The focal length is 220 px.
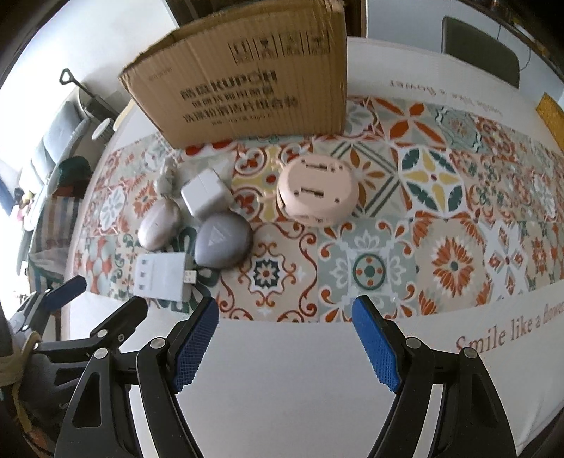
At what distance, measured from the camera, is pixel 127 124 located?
0.359m

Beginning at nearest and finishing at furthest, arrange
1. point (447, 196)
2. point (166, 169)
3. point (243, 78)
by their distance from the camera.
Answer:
1. point (243, 78)
2. point (447, 196)
3. point (166, 169)

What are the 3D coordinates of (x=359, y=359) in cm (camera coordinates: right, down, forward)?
(6.2, 9.7, 15.6)

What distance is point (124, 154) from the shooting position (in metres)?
0.310

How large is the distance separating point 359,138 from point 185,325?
9.71 inches

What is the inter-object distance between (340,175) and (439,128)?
194 mm

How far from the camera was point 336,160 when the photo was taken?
0.585 ft

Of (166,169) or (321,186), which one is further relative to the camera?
(166,169)

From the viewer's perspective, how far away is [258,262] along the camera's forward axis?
196 mm

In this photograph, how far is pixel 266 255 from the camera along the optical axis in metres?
0.197

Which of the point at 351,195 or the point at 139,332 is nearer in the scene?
the point at 351,195

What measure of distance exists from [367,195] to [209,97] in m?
0.187

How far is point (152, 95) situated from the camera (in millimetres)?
158

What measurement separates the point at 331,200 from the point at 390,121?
0.166 m

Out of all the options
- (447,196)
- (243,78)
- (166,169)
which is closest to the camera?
(243,78)

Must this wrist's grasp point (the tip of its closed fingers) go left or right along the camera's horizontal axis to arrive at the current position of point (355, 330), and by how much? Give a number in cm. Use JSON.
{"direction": "right", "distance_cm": 5.7}

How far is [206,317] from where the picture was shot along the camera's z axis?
96 millimetres

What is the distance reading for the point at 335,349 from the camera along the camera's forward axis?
162 millimetres

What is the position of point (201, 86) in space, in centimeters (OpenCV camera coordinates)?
(-8.1, -15.1, 15.8)

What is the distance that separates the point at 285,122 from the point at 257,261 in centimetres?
15.0

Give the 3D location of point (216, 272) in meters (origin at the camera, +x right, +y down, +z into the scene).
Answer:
(-0.066, 0.029, 0.200)

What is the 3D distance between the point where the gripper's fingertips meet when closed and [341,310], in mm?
65

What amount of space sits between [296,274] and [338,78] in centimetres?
18.2

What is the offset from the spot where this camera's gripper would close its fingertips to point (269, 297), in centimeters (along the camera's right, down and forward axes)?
(-1.5, 1.1, 5.6)

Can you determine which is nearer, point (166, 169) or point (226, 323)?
point (226, 323)

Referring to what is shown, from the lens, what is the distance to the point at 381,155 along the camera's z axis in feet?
0.689

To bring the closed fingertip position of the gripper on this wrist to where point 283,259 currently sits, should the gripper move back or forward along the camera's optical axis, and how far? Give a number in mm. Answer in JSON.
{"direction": "forward", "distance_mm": 64}
